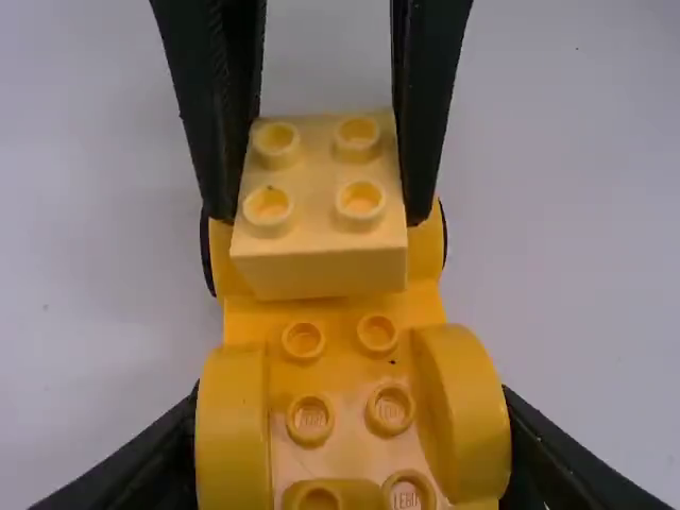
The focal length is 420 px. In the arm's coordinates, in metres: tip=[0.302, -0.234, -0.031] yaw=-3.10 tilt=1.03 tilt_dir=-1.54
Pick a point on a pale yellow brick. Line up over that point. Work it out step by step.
Pale yellow brick: at (319, 239)
Going straight down, the gripper lands at: (351, 409)
Error right in the picture ≈ -0.007 m
Error up in the picture ≈ 0.022 m
Picture right, in the arm's axes = (cos(yaw), sin(yaw)) = (cos(-3.10), sin(-3.10)) = (-0.999, -0.042)
Picture up, in the arm's axes = (-sin(yaw), cos(yaw)) = (0.042, -0.999)
Move = error right × picture right + error up × picture up = -0.007 × (-0.999, -0.042) + 0.022 × (0.042, -0.999) = (0.008, -0.022) m
New position = tip + move = (0.302, -0.234) + (0.008, -0.022) = (0.310, -0.256) m
Distance to move = √(0.008² + (-0.022)²) = 0.023 m
Lined up to begin with (within 0.02 m)? 0.023 ≥ 0.02, so no
